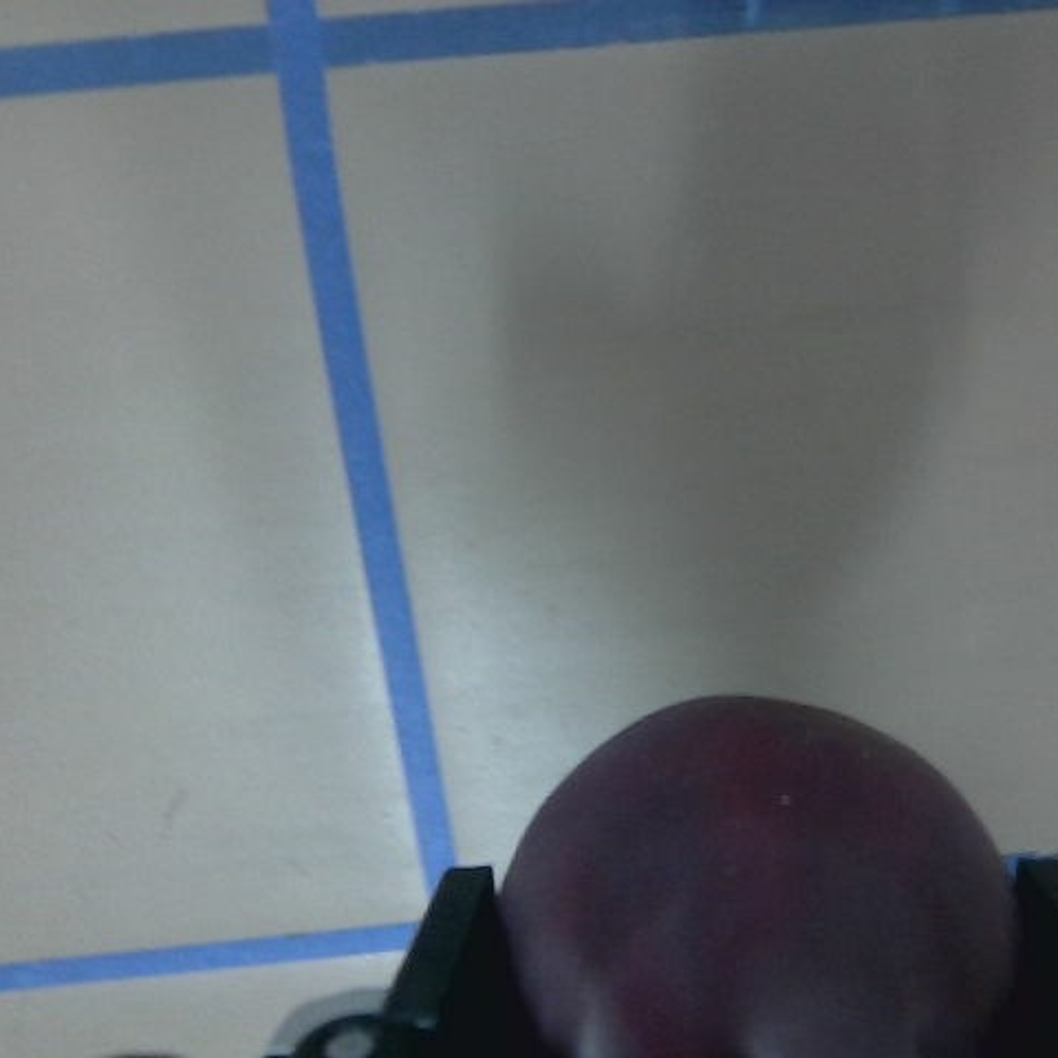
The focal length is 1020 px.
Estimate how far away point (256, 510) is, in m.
0.254
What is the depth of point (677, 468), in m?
0.259
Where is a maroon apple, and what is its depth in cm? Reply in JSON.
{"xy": [750, 880], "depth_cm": 12.5}
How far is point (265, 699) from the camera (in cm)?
27.1
